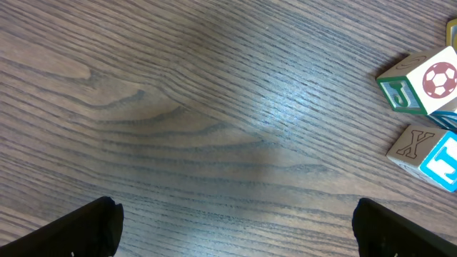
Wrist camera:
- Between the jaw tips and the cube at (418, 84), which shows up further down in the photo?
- The jaw tips.
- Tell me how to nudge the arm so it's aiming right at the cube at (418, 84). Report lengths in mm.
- Right 113 mm, then up 36 mm.
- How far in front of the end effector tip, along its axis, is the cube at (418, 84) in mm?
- 64 mm.
